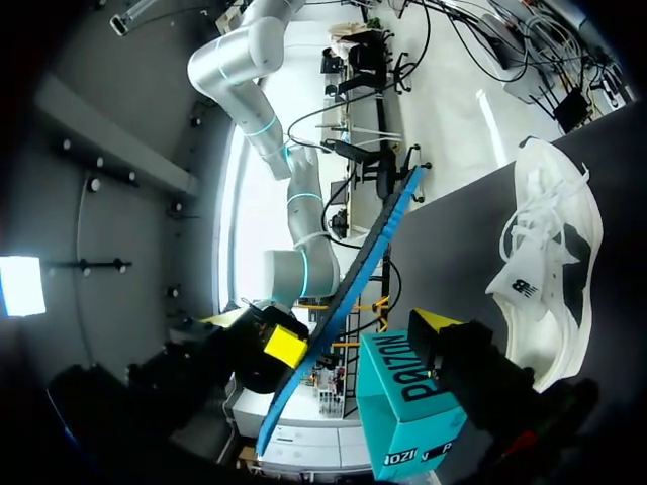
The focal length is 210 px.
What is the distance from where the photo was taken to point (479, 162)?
1.122m

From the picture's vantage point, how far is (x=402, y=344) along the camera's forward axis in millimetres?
530

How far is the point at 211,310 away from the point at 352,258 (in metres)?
2.537

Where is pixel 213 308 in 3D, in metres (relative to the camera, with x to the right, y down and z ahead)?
(-1.809, 1.120, 2.892)

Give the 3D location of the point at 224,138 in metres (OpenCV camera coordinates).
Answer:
(-1.824, -1.749, 3.159)

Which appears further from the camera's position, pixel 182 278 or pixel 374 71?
pixel 182 278

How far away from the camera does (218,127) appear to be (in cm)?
315.6

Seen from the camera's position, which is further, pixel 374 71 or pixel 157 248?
pixel 157 248

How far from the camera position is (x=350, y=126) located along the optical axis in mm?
2762

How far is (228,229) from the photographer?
3.082 meters

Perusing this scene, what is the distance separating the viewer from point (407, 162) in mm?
2227

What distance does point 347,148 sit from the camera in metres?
2.106

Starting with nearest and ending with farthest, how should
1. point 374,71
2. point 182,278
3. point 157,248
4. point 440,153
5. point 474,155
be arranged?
1. point 474,155
2. point 440,153
3. point 374,71
4. point 157,248
5. point 182,278

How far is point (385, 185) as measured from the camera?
212.0 cm

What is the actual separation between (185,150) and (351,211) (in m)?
2.916

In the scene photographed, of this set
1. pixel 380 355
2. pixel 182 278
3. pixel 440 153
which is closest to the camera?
pixel 380 355

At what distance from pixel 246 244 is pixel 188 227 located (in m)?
1.092

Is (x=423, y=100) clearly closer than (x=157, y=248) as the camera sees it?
Yes

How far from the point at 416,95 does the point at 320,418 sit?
16.270ft

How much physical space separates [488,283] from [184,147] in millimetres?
3960

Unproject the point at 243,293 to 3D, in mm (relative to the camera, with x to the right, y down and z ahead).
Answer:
(-1383, 905, 3194)

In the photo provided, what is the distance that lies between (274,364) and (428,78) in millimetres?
2563

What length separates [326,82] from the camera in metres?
3.258
